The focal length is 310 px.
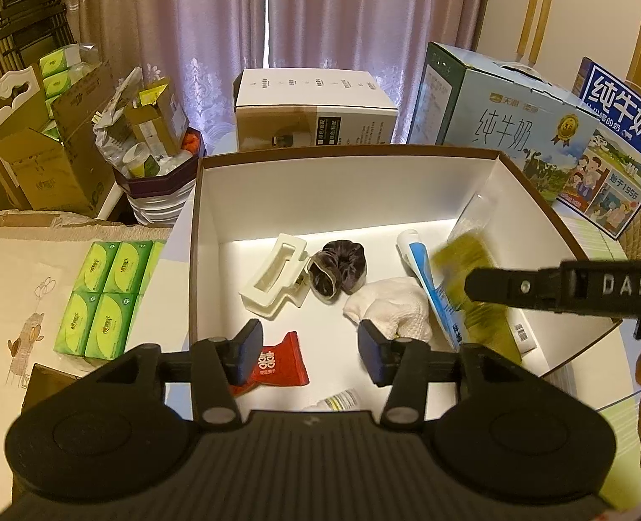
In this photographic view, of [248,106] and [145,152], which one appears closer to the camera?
[248,106]

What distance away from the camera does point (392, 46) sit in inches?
40.05

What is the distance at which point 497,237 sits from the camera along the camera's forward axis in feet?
1.161

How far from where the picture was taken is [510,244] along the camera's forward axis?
331mm

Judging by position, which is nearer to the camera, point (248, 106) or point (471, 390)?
point (471, 390)

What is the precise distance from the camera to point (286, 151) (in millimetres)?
270

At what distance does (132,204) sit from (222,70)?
72.1 cm

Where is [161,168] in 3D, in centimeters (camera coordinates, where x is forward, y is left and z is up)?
(77.2, 44.3, 25.5)

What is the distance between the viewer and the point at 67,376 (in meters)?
0.358

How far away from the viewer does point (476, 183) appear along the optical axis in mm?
353

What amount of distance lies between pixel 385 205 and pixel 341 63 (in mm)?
1059

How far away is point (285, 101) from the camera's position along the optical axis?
30.2 centimetres

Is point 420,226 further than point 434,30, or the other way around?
point 434,30

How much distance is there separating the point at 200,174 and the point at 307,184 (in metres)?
0.106

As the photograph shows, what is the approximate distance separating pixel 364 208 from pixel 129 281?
1.447 feet

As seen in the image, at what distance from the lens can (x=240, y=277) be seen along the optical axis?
0.319 meters

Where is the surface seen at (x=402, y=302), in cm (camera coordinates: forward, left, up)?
(25.0, -6.7, -3.5)

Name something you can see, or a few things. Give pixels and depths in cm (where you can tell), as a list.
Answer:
- dark scrunchie [339,271]: 29.7 cm
- pouch [467,256]
- white cloth [391,311]: 24.6 cm
- brown-rimmed white box [202,235]
- white carton [316,105]: 30.4 cm
- red packet [280,359]: 24.6 cm
